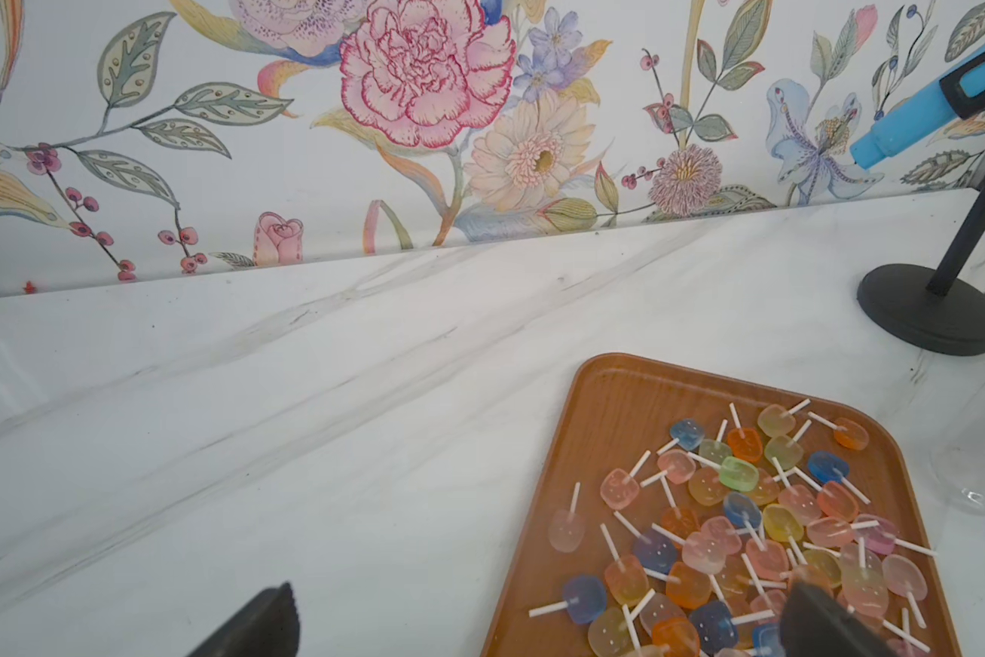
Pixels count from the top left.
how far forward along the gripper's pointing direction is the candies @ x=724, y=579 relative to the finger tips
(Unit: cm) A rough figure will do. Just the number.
13
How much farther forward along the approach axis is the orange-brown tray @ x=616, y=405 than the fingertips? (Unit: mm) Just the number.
244
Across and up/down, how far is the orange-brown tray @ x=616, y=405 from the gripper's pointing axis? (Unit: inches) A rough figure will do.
2 right and 5 down
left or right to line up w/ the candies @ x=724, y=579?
right
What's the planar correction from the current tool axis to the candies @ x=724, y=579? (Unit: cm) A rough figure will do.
10 right and 15 down
